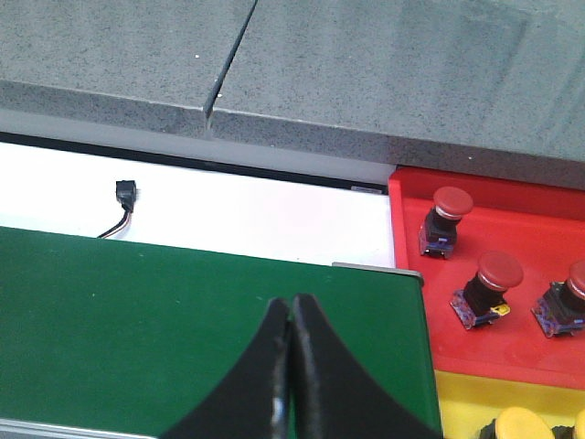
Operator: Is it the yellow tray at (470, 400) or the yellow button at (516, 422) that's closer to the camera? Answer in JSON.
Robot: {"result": "yellow button"}
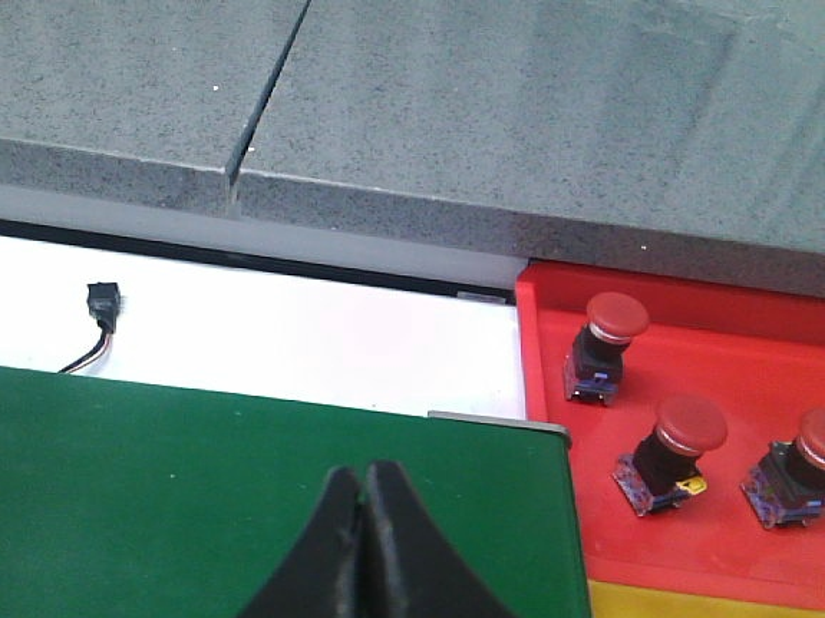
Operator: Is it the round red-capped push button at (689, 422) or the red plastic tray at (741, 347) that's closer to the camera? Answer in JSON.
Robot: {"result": "round red-capped push button"}
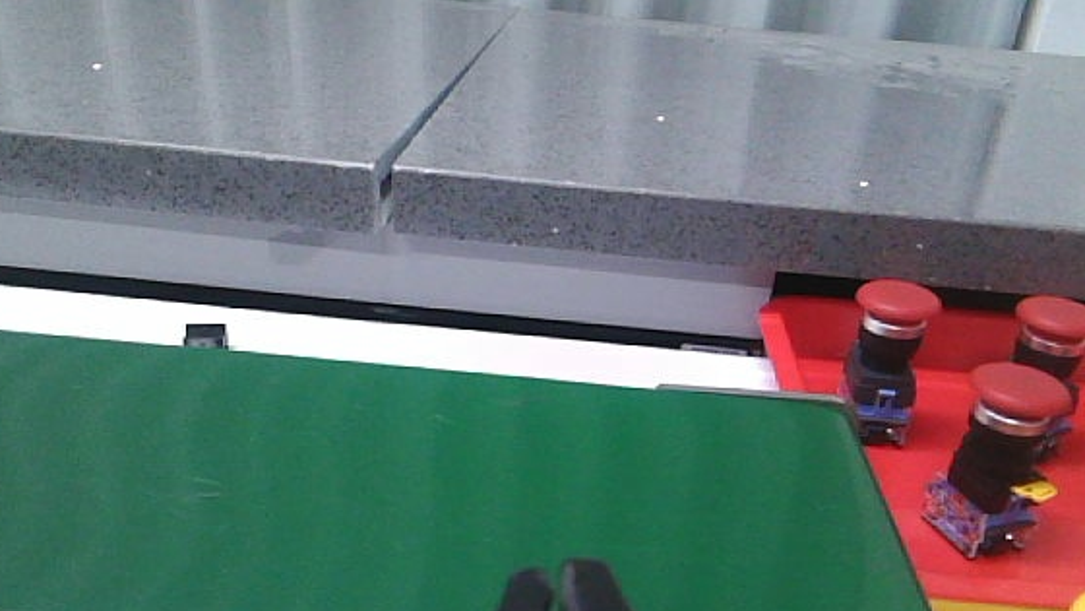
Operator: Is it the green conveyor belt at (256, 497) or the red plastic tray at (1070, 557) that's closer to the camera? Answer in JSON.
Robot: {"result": "green conveyor belt"}
